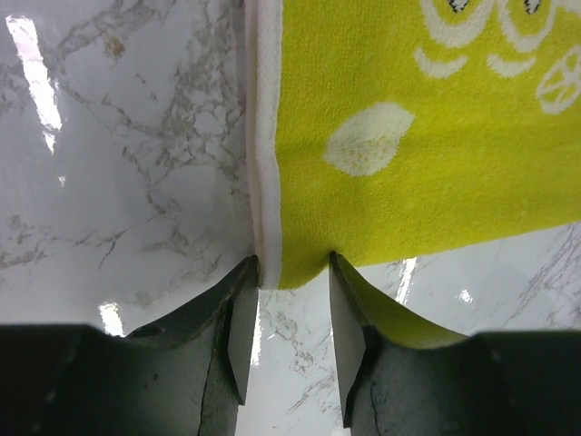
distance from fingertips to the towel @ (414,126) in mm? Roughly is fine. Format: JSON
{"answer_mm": 75}
